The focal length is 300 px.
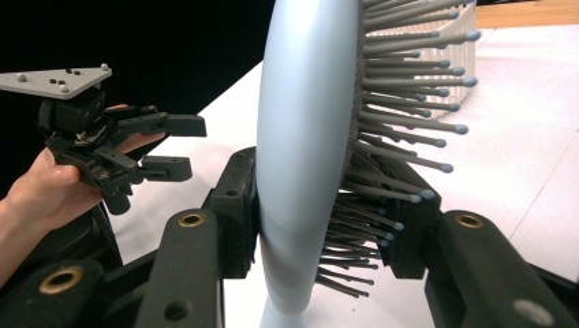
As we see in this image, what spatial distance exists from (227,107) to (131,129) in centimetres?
24.6

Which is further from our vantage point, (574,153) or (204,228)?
(574,153)

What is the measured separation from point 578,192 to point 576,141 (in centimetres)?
4.8

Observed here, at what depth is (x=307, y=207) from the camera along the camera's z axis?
0.07m

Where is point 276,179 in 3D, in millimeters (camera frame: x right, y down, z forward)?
(-3, 4, 69)

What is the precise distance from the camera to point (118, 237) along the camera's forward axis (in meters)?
0.39

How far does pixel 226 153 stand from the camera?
42.2 centimetres

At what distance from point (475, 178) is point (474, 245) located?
0.20 m

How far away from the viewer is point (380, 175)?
8.2 centimetres

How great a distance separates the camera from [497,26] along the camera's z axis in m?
0.39

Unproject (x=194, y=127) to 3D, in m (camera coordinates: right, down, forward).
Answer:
(-0.101, -0.039, 0.319)

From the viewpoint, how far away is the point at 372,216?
0.09 m

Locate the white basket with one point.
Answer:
(458, 26)

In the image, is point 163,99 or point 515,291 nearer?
point 515,291

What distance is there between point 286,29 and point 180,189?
38.5 cm

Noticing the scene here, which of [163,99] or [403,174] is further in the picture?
[163,99]

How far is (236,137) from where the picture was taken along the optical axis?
1.448 feet

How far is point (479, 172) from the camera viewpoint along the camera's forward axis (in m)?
0.23
